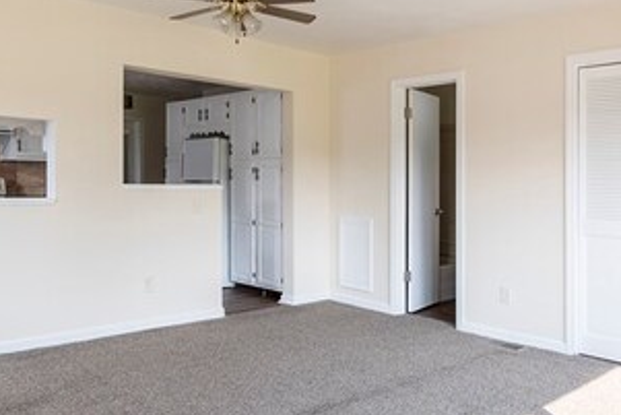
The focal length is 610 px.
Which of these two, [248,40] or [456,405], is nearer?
[456,405]

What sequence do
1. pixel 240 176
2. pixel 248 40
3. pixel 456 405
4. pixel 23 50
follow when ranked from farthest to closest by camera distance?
pixel 240 176
pixel 248 40
pixel 23 50
pixel 456 405

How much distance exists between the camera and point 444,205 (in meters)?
6.79

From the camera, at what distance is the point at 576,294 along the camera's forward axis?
4234 millimetres

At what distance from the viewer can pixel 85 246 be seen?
4.54 m

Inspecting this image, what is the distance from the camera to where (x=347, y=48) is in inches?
226

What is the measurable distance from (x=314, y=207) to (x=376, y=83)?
52.7 inches

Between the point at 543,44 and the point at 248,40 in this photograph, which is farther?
the point at 248,40

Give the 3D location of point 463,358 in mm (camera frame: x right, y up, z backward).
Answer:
(1045, -1026, -4128)

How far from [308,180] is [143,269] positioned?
1.86 metres

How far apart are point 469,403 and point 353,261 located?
8.88ft

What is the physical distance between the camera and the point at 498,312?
470 cm

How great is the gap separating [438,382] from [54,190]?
9.64ft

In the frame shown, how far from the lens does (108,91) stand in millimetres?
4594

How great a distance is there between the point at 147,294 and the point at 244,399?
1851mm

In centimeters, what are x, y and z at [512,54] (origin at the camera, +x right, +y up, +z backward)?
(154, 116, -458)

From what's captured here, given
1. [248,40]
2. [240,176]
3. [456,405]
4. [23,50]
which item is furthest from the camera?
[240,176]

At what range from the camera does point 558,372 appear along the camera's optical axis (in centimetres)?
381

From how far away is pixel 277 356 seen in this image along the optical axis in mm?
4177

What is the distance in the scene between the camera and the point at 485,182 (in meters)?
4.76

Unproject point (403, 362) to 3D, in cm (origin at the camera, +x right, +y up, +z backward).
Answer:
(62, -103, -405)

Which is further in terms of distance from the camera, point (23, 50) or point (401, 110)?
point (401, 110)

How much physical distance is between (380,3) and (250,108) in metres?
2.35
